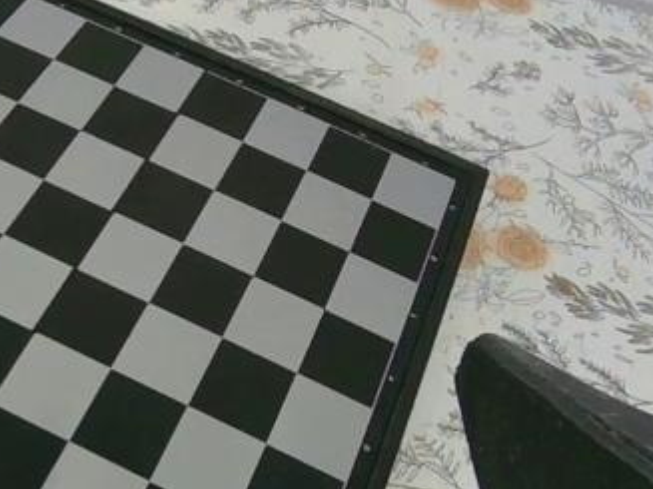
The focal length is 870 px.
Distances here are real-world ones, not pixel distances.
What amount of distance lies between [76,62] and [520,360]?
0.362 m

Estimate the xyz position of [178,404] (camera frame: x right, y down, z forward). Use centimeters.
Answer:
(-6.1, 6.5, 34.8)

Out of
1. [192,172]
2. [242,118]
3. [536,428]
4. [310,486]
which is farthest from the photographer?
[242,118]

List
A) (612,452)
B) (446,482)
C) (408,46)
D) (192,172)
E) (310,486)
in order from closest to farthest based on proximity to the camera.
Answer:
(612,452)
(310,486)
(446,482)
(192,172)
(408,46)

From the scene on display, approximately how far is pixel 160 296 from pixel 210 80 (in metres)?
0.136

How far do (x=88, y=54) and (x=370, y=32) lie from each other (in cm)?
18.1

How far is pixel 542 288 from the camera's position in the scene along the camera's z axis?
0.460 m

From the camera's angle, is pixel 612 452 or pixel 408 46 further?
pixel 408 46

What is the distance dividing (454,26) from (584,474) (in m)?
0.487

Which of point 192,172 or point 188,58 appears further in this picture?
point 188,58

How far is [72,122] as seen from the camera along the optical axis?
415 millimetres

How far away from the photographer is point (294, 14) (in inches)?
20.88

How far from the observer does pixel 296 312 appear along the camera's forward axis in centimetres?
38.8

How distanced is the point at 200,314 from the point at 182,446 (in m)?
0.060

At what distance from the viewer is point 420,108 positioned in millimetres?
511

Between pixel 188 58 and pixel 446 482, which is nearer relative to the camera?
pixel 446 482

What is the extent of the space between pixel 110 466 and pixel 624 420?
258mm

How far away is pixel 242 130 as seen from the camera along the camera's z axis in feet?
1.441

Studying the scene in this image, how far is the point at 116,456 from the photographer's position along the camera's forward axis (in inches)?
12.98

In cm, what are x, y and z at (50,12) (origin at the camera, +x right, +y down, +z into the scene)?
(-14.9, -12.5, 45.2)

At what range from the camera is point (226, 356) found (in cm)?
36.7

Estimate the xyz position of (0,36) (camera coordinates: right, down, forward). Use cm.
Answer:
(-17.1, -10.9, 43.5)

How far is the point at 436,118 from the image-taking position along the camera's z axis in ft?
1.672
